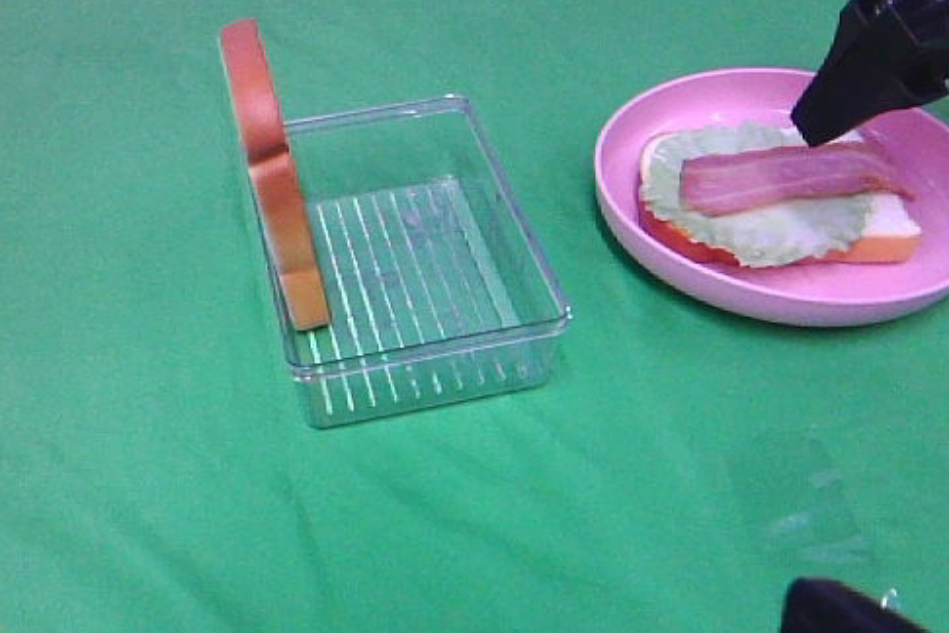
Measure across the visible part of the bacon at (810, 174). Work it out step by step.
Real size ~ 11.4 cm
Edges: (681, 187), (893, 166)
Apparent size = sqrt((893 - 681)**2 + (187 - 166)**2) = 213 px
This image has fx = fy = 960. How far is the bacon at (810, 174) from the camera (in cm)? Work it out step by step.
Distance from the camera = focal length * real size / apparent size = 960 * 11.4 / 213 = 51.4 cm
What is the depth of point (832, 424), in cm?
45.3
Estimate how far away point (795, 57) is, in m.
0.66
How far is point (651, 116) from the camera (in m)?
0.58
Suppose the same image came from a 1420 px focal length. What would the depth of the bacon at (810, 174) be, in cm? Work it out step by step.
Distance from the camera = focal length * real size / apparent size = 1420 * 11.4 / 213 = 76.0 cm
